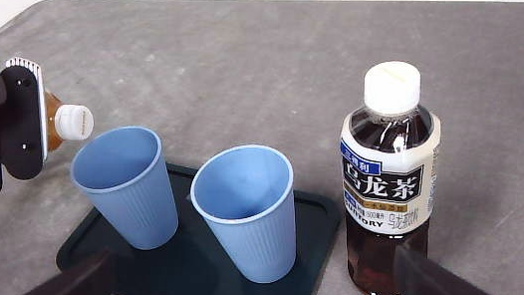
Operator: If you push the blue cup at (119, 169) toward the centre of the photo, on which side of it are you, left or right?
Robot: Left.
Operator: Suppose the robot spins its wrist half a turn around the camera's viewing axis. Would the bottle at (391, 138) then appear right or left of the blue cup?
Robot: Left.
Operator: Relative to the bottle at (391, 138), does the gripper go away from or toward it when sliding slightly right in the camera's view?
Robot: Toward.
